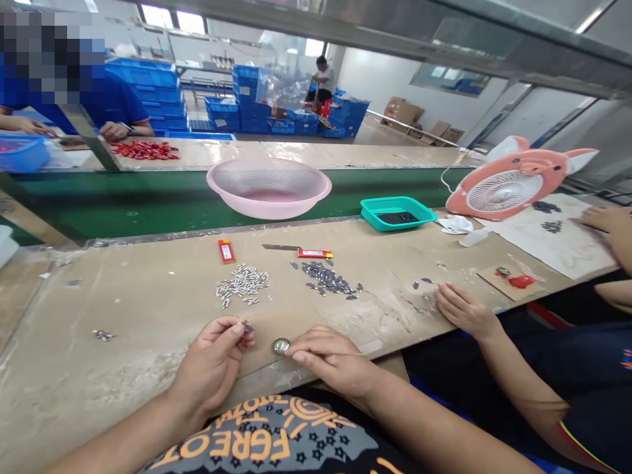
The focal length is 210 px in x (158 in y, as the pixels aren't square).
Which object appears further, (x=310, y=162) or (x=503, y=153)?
(x=310, y=162)

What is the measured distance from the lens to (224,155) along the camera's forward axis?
33.60 inches

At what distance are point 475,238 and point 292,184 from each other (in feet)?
1.89

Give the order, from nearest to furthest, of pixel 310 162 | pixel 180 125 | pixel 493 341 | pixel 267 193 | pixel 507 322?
pixel 493 341 → pixel 267 193 → pixel 507 322 → pixel 310 162 → pixel 180 125

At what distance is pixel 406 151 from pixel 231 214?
4.247ft

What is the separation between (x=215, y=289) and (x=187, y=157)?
0.75m

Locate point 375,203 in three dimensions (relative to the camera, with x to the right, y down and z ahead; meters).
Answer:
(0.177, -0.135, 0.655)

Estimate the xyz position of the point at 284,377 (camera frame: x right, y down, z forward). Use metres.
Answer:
(-0.048, 0.280, 0.297)

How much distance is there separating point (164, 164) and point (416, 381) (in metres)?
1.21

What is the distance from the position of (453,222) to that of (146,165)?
42.14 inches

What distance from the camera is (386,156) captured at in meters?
1.20

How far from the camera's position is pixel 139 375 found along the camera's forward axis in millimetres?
258

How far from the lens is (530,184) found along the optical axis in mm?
694

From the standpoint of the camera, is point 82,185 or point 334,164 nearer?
point 82,185

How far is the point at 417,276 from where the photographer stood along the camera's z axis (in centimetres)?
52.3

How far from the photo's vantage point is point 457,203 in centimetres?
77.8

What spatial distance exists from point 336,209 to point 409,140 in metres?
4.50

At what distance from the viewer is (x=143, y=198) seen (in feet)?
1.88

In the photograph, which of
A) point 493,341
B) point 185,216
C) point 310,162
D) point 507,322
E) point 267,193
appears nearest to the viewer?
point 493,341

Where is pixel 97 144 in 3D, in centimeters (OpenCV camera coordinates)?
(-63.1, -35.3, 54.4)

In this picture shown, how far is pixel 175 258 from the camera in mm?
417

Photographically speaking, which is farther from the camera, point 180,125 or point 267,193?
point 180,125

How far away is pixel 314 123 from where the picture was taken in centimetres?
303.2
